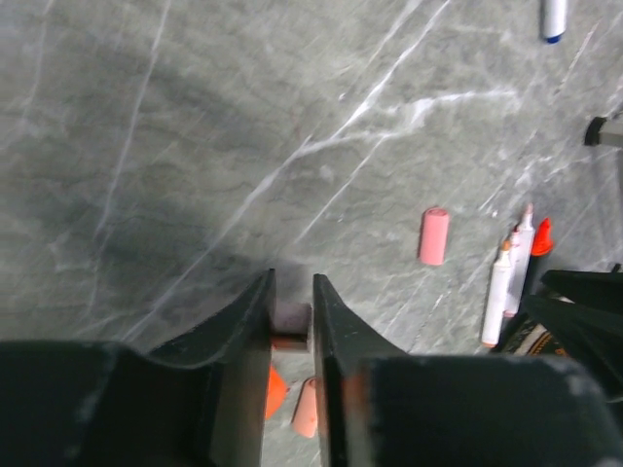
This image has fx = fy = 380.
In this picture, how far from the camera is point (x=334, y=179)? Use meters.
0.156 meters
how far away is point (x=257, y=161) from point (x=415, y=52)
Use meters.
0.082 meters
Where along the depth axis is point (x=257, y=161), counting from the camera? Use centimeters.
13.1 centimeters
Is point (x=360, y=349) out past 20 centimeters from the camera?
no
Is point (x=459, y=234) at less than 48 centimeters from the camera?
yes
